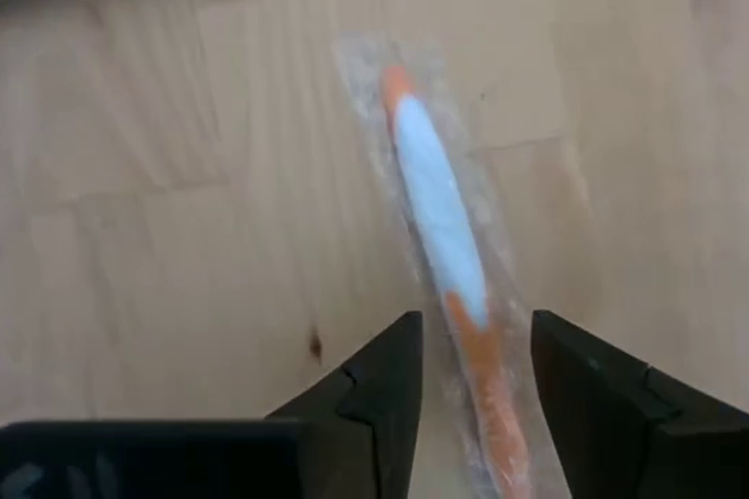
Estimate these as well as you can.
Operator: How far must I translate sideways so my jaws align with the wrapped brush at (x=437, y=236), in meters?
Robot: Approximately 0.009 m to the left.
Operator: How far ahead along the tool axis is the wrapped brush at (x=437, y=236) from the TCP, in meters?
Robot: Roughly 0.014 m ahead of the tips.
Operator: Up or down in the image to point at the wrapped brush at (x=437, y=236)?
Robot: Go up.
